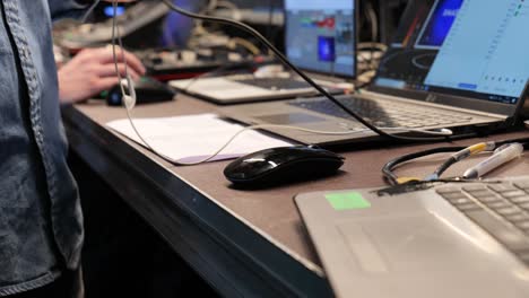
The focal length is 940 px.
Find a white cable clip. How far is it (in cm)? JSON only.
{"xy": [129, 93], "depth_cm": 131.4}
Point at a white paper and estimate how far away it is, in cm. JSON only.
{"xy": [194, 137], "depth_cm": 119.5}
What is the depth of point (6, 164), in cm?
105.9
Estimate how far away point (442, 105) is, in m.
1.31
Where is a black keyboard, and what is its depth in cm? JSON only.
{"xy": [384, 113], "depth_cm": 126.8}
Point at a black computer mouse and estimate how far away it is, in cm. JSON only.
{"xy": [283, 166], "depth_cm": 96.2}
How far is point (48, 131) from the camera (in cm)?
111.4
